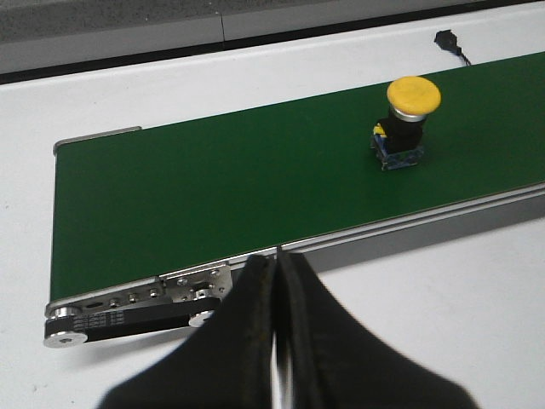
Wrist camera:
> i wonder if the yellow button there at (415, 95) is wider than 80 millimetres
no
> Give me the range from the camera to the yellow button there at (415, 95). (Unit: millimetres) Digits only.
309
